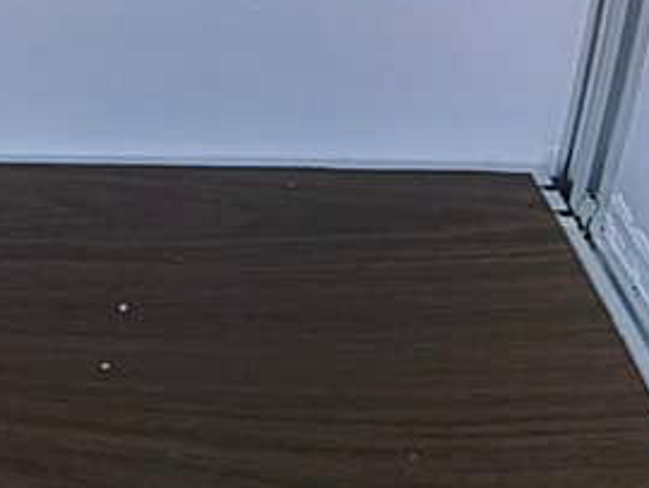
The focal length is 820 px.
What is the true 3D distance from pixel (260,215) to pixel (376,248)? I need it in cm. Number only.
6.4
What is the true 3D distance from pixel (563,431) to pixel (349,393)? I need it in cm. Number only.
8.4
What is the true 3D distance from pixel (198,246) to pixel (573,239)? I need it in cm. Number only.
19.4
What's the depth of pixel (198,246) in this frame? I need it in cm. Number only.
39.1
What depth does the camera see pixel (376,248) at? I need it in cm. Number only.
39.9
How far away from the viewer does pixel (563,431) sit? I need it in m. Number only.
0.301
